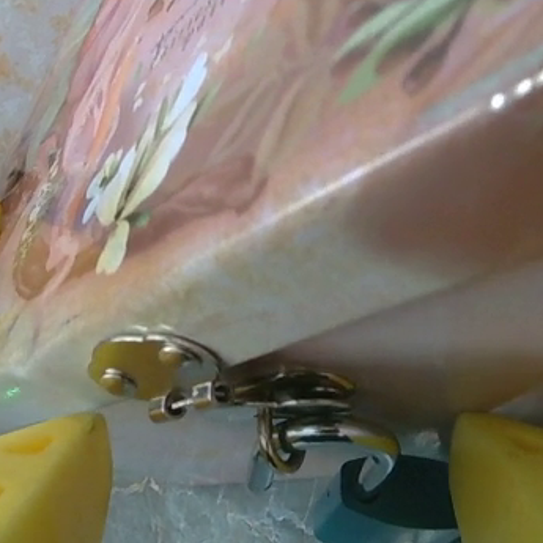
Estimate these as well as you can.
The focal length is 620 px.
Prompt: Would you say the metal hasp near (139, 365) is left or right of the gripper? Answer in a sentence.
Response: For alignment with the metal hasp near (139, 365), the direction of travel is left.

